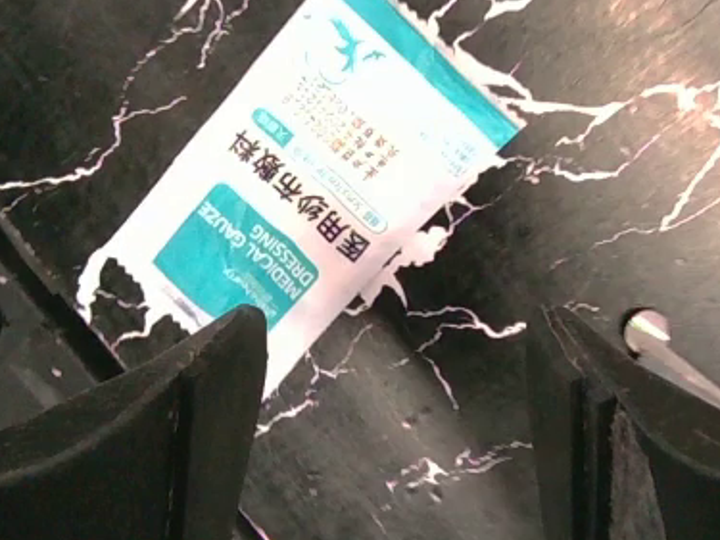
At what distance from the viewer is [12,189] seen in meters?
0.213

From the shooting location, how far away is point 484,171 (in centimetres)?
18.7

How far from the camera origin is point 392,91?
18.3 cm

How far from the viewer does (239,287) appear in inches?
8.09

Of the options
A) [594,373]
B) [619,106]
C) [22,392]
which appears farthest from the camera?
[22,392]

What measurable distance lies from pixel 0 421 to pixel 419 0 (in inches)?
6.80

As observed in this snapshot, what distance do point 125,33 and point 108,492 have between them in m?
0.148

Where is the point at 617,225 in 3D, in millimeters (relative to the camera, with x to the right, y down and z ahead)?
(64, -11, 183)

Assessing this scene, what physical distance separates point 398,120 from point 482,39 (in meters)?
0.028

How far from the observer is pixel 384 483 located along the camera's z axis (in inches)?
8.45

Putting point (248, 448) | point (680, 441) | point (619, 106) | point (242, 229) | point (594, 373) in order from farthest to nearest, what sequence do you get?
point (242, 229)
point (619, 106)
point (248, 448)
point (594, 373)
point (680, 441)

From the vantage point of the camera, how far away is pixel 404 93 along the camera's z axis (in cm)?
18.3

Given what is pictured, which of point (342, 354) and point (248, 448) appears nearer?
point (248, 448)

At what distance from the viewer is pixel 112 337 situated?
0.219 m

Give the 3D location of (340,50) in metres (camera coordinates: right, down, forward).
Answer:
(-0.005, -0.053, 0.183)

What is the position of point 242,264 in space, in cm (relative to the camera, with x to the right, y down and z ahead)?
(-3.0, -0.2, 20.4)

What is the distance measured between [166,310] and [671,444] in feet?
0.529

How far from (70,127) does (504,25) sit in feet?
0.381

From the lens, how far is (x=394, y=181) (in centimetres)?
19.0

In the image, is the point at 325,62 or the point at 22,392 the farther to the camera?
the point at 22,392

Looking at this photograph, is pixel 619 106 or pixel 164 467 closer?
pixel 164 467

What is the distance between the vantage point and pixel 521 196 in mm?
186
